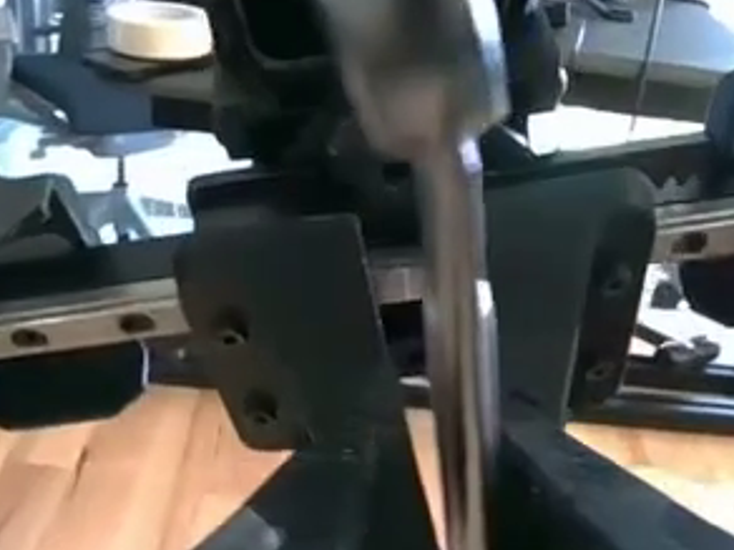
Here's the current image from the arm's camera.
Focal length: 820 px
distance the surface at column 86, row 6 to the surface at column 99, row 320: 233.8 cm
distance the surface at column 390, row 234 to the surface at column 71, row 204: 5.8 cm
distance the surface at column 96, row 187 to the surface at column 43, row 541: 193.9 cm
